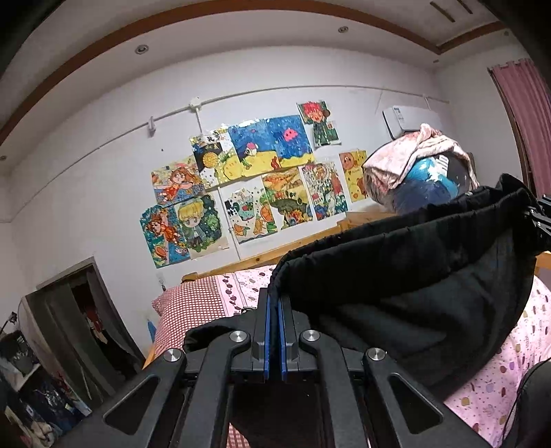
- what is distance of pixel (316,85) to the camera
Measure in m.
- It's roughly 1.246m from the lens.
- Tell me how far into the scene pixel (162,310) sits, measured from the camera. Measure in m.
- The camera is 0.584m from pixel (162,310).
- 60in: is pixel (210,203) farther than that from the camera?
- no
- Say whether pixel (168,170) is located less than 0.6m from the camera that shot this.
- no
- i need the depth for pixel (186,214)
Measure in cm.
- The depth is 117.5cm.
